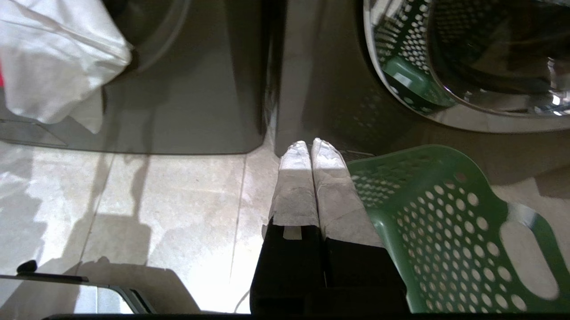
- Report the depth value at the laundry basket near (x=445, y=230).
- Around 53.8 cm.
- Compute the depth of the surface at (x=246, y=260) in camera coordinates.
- Around 66.3 cm.
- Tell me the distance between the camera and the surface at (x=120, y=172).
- Around 69.8 cm.
